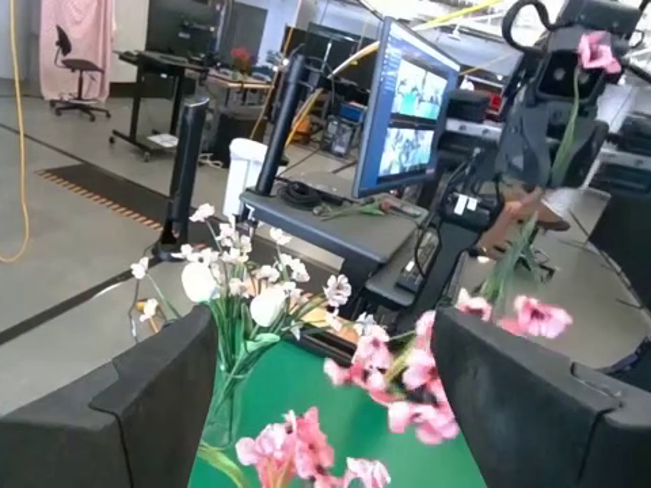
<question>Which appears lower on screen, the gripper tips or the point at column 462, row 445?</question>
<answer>The point at column 462, row 445 is lower in the image.</answer>
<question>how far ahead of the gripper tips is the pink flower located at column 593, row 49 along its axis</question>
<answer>262 mm forward.</answer>
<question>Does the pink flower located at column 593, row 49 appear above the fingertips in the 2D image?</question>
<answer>Yes.</answer>
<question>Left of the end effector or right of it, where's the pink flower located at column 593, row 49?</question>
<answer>Right, no doubt.</answer>
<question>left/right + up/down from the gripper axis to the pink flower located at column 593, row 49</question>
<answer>You'd move 218 mm right and 84 mm up.</answer>
